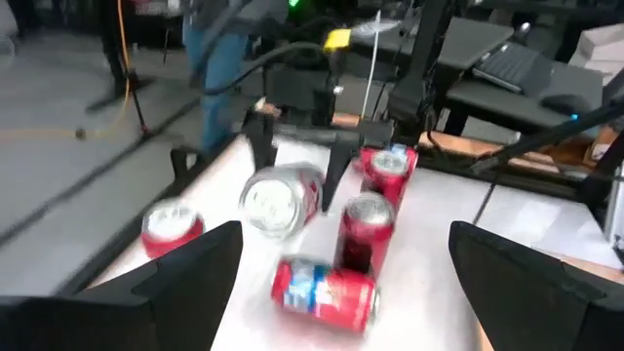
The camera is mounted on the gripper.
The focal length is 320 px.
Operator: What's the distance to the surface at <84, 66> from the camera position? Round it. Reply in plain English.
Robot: The surface at <84, 66> sits 3.04 metres from the camera.
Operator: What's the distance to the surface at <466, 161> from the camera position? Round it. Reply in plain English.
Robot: The surface at <466, 161> sits 0.67 metres from the camera.
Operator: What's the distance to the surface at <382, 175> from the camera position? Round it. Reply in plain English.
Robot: The surface at <382, 175> sits 0.44 metres from the camera.
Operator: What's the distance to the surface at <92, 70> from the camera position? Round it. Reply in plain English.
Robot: The surface at <92, 70> sits 2.99 metres from the camera.
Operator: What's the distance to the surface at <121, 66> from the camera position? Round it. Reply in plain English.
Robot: The surface at <121, 66> sits 2.55 metres from the camera.
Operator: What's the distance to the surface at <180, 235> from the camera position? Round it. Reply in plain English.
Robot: The surface at <180, 235> sits 0.32 metres from the camera.
